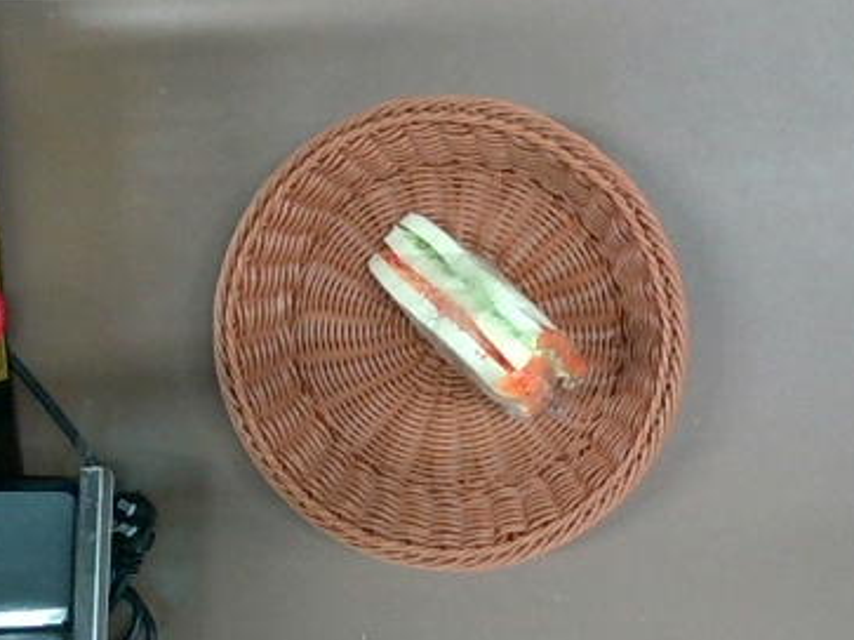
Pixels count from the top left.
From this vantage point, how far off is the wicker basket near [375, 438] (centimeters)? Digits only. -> 61.6
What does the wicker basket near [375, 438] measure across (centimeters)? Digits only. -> 29.1
